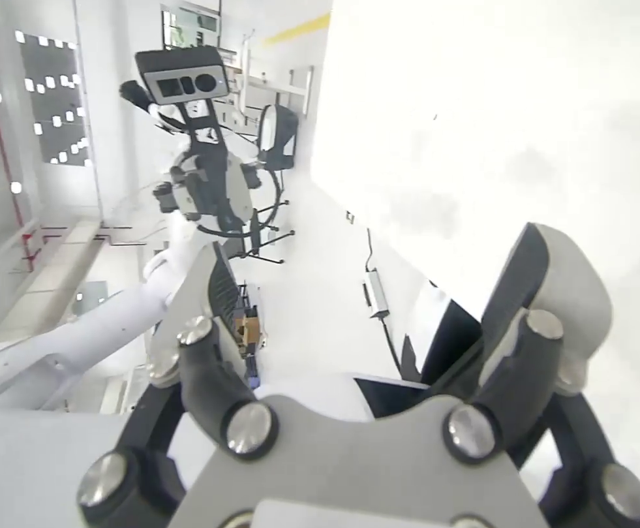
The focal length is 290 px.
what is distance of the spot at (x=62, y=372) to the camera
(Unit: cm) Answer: Somewhere near 59.9 cm.
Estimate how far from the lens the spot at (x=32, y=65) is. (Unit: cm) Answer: About 567.9 cm.
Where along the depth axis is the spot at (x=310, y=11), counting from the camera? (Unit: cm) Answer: Maybe 259.0 cm.
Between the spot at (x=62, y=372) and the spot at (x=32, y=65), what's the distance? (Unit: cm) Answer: That's roughly 796.8 cm.
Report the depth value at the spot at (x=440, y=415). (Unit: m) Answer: Estimated at 0.062 m.
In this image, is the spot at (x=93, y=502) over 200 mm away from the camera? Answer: no
